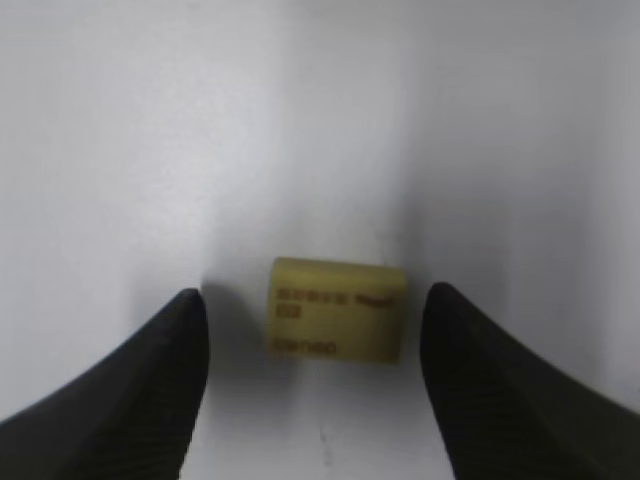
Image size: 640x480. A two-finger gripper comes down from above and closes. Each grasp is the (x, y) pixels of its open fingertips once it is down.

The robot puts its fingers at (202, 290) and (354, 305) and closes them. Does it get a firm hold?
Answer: No

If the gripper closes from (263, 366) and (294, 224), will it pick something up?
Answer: Yes

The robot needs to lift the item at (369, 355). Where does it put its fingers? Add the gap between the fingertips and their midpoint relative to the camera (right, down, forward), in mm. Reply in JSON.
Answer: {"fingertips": [[324, 389], [345, 215]], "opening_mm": 44, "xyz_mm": [3, 20, 116]}

